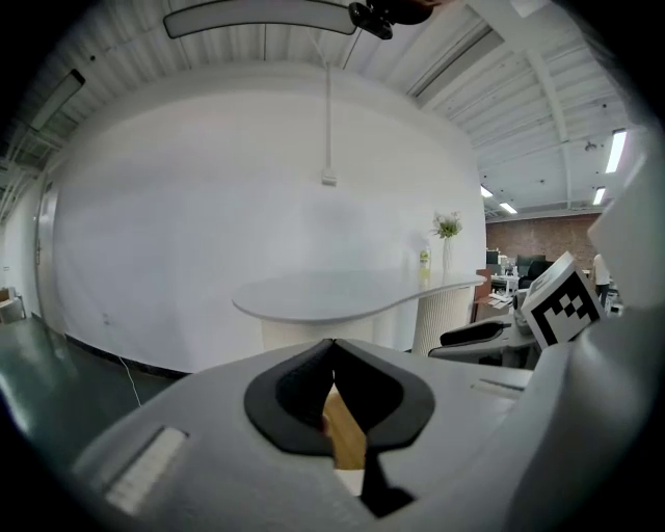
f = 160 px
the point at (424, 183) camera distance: 43.9 in
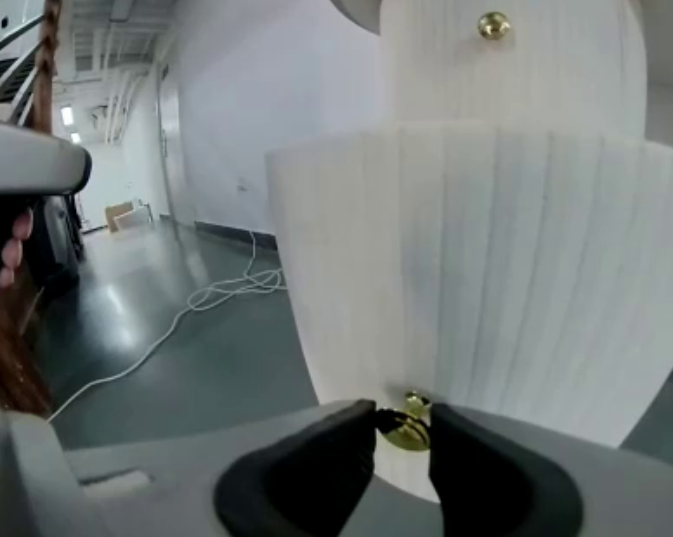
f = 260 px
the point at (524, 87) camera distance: 6.3 in
